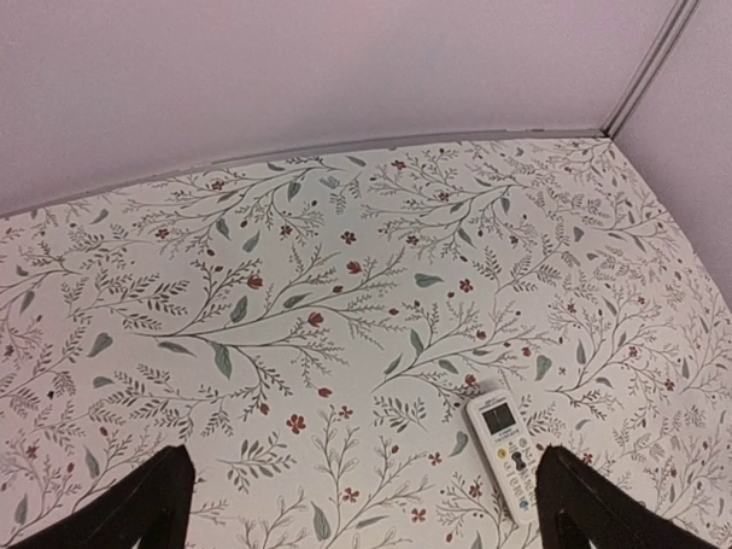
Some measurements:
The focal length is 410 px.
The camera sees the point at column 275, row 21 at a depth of 37.6 centimeters.
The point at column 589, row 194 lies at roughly 58.6 centimeters from the camera.
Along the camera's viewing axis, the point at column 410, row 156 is 55.4 centimeters out.
